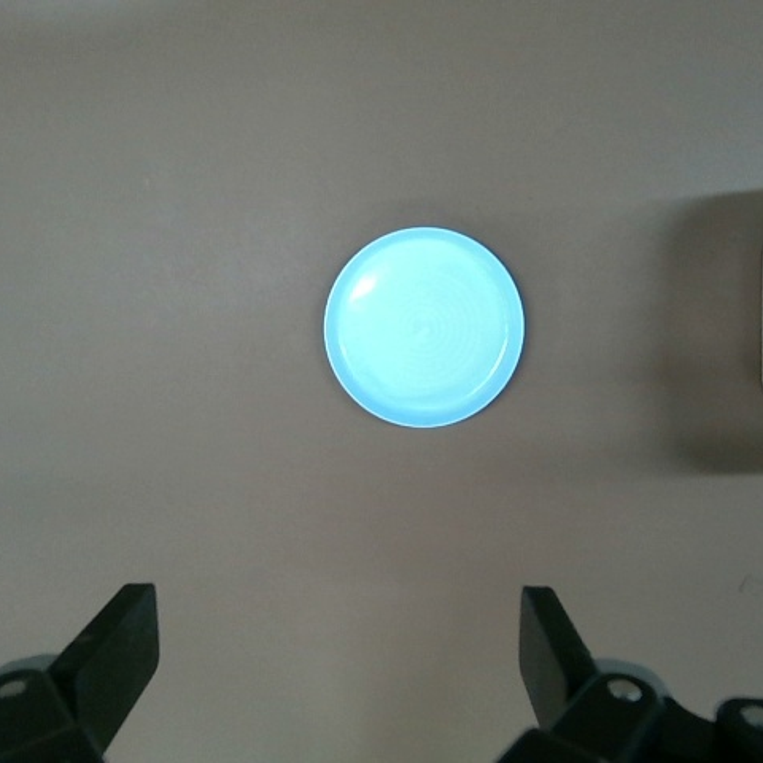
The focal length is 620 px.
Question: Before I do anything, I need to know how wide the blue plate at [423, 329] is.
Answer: ~19 centimetres

